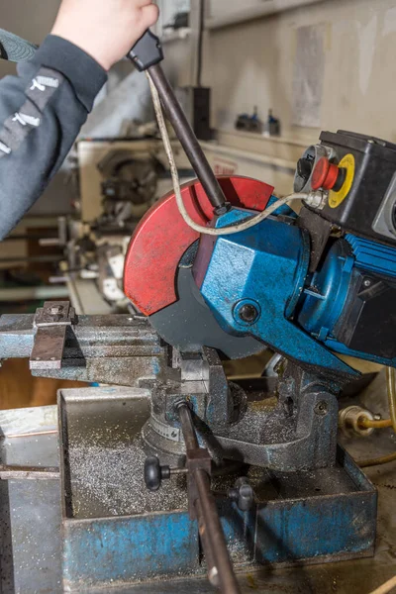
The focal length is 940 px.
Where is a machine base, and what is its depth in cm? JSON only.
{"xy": [163, 522], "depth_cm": 146.1}
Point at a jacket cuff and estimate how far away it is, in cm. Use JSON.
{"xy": [72, 67], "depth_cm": 132.5}
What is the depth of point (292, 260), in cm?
145.9
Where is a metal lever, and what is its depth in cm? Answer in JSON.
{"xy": [177, 116], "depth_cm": 141.7}
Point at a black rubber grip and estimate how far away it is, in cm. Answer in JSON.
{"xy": [147, 51], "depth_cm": 139.1}
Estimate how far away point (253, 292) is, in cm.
145.2
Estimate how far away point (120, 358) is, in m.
1.65
